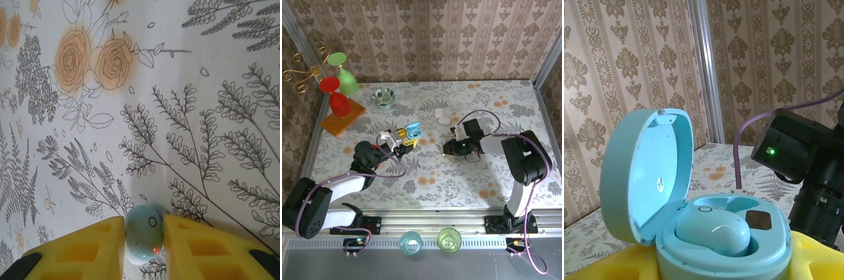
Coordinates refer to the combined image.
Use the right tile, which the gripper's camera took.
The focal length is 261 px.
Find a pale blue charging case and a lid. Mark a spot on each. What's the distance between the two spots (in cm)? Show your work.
Pale blue charging case: pixel (726, 261), depth ≈ 6.0 cm
Lid: pixel (642, 174), depth ≈ 8.1 cm
Gap across the image ≈ 3.2 cm
Depth gap = 8.1 - 6.0 = 2.1 cm
Total distance = sqrt(gap across the image^2 + depth gap^2) = sqrt(3.2^2 + 2.1^2) = 3.8 cm
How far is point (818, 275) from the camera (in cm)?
6.9
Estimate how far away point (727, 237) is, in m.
0.066
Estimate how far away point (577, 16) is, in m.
0.524
